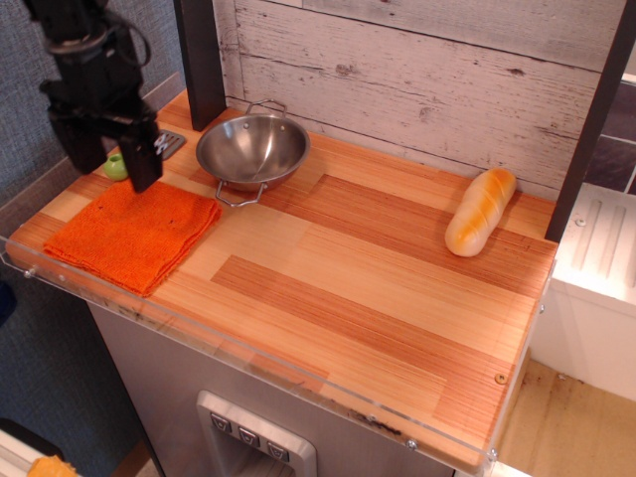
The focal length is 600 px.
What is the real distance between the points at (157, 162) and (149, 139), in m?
0.038
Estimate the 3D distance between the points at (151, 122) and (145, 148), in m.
0.022
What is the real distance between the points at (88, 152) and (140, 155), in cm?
7.1
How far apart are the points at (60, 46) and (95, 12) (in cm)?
3.1
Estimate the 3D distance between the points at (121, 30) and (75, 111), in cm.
7.5
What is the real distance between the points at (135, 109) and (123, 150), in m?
0.031
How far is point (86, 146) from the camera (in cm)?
45.7
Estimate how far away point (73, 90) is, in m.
0.403
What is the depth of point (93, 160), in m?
0.467
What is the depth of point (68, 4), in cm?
36.0
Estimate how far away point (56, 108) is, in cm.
43.4
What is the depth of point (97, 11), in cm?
37.4
